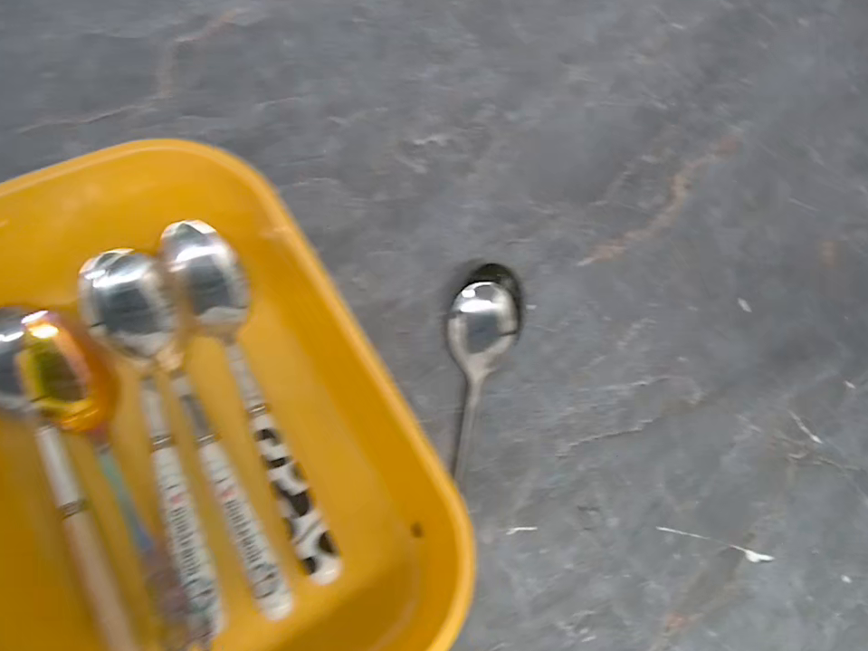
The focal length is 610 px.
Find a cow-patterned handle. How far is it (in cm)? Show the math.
Position in the image: (312, 544)
Edge pixels: (227, 355), (330, 582)
Span in the image = √((330 − 227)² + (582 − 355)²) = 249 px
Real span ≈ 11.9 cm
Distance = focal length × real span / span in the image = 610 × 11.9 / 249 = 29.2 cm
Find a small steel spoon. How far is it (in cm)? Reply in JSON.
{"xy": [488, 302], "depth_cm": 34.7}
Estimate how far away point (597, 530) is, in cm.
32.5
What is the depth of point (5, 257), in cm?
26.8
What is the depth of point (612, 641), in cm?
30.7
